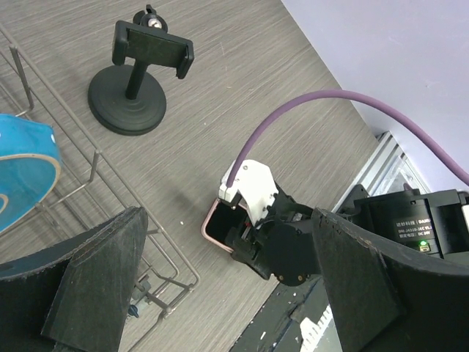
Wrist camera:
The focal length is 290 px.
Camera view: the small black disc-base phone stand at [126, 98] left or right of the gripper? Answer: Left.
Is the rack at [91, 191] inside 50 centimetres of the manipulator's finger tips? Answer: Yes.
If the gripper moves 60 centimetres in the direction it points, is it still short of the small black disc-base phone stand, or not? Answer: No.
